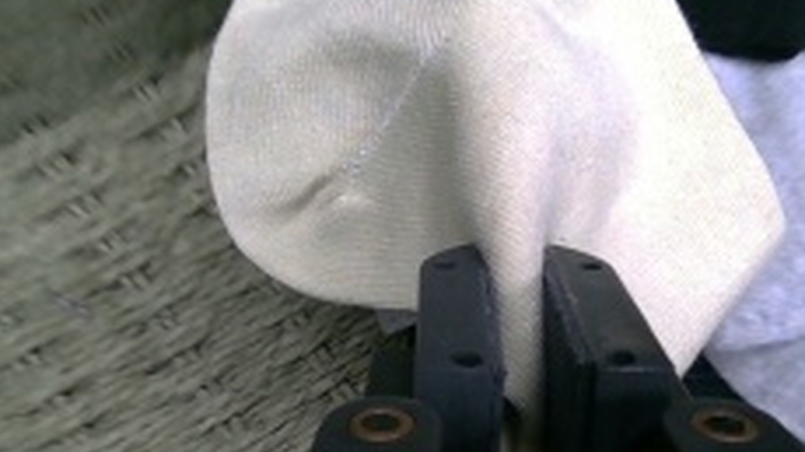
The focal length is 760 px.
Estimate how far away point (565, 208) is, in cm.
11.3
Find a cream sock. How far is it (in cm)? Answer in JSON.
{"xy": [467, 96], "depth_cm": 10.4}
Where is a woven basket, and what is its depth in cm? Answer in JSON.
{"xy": [19, 362], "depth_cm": 16.5}
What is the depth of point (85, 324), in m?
0.17
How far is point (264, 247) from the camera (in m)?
0.14
